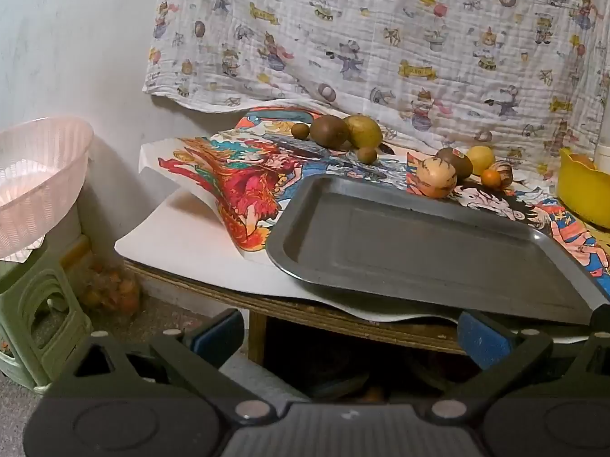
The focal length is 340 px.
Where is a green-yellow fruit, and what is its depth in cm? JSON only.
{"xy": [363, 131], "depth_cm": 52.0}
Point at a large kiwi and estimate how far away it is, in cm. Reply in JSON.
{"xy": [330, 131], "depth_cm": 48.9}
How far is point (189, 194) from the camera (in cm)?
28.0
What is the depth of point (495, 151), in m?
0.62
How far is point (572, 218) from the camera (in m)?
0.41
